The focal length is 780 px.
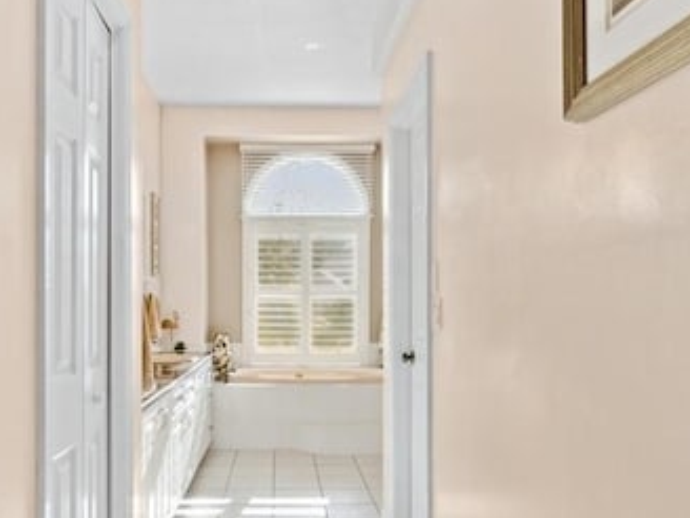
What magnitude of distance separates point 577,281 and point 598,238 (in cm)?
13

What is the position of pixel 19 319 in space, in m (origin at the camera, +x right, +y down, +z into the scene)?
(-0.65, 0.12, 1.50)

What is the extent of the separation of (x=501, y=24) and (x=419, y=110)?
51.1 inches

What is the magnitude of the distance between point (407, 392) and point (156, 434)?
1287 mm

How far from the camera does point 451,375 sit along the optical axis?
2.67 metres

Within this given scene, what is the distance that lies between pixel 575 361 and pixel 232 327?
5690 mm

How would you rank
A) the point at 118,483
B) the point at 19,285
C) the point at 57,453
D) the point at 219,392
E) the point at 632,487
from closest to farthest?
the point at 632,487
the point at 19,285
the point at 57,453
the point at 118,483
the point at 219,392

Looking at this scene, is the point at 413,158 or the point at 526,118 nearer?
the point at 526,118

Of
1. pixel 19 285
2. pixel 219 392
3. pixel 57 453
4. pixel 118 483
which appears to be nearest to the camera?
pixel 19 285

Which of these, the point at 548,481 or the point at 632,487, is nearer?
the point at 632,487

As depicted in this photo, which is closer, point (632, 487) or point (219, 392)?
point (632, 487)

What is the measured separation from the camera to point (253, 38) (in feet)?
16.0

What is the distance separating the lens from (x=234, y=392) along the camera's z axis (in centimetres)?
627

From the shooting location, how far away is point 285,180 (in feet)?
23.2

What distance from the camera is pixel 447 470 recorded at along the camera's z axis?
2.74m

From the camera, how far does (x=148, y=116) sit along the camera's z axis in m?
5.95

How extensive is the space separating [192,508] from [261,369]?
7.87 ft

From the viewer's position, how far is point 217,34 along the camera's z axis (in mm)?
4789

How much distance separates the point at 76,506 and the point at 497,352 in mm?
1191

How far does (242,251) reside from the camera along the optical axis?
7013mm

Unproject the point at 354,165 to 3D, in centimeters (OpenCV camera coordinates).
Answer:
(7, -84, 711)

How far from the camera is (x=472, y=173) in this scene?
7.83ft

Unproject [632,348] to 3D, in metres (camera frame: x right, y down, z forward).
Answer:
(0.46, 0.15, 1.27)
